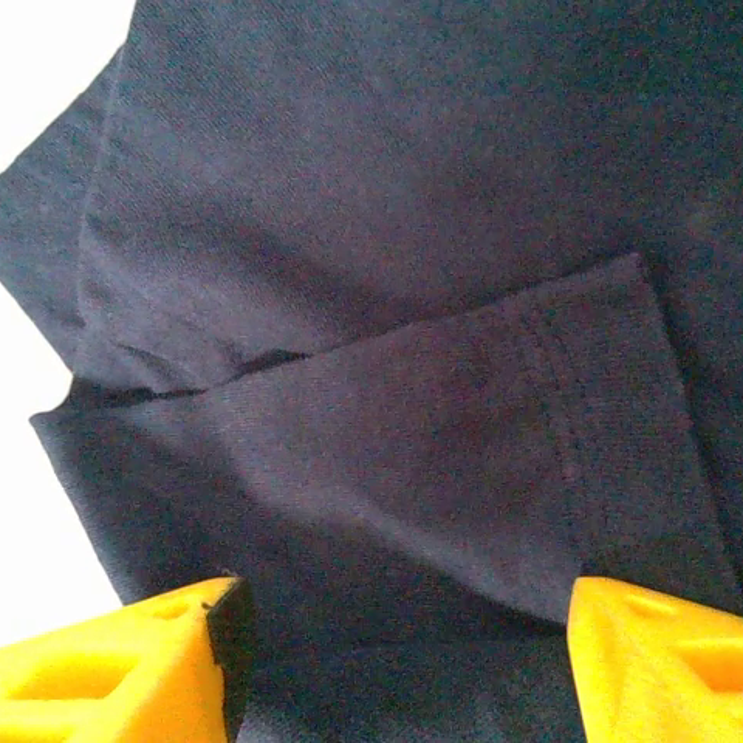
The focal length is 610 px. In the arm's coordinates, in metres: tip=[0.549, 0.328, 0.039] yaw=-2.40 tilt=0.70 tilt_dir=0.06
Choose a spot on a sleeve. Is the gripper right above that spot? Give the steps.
Sleeve: pixel (533, 448)
Where the gripper would land: (458, 578)
Error right in the picture ≈ 0.014 m
Error up in the picture ≈ 0.024 m
Picture right, in the arm's axes = (cos(yaw), sin(yaw)) = (cos(-2.40), sin(-2.40)) = (-0.737, -0.675)
Picture up, in the arm's axes = (-sin(yaw), cos(yaw)) = (0.675, -0.737)
Move = error right * picture right + error up * picture up = 0.014 * (-0.737, -0.675) + 0.024 * (0.675, -0.737) = (0.006, -0.027) m
Goal = tip + move = (0.549, 0.328) + (0.006, -0.027) = (0.555, 0.301) m
Distance to move = sqrt(0.006^2 + (-0.027)^2) = 0.028 m
Lined up (within 0.02 m)? 0.028 >= 0.02, so no
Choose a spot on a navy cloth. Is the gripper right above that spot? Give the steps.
Navy cloth: pixel (423, 202)
Where the gripper would land: (458, 578)
Error right in the picture ≈ -0.004 m
Error up in the picture ≈ 0.064 m
Picture right, in the arm's axes = (cos(yaw), sin(yaw)) = (cos(-2.40), sin(-2.40)) = (-0.737, -0.675)
Picture up, in the arm's axes = (-sin(yaw), cos(yaw)) = (0.675, -0.737)
Move = error right * picture right + error up * picture up = -0.004 * (-0.737, -0.675) + 0.064 * (0.675, -0.737) = (0.046, -0.044) m
Goal = tip + move = (0.549, 0.328) + (0.046, -0.044) = (0.595, 0.284) m
Distance to move = sqrt(0.046^2 + (-0.044)^2) = 0.064 m
Lined up (within 0.02 m)? 0.064 >= 0.02, so no
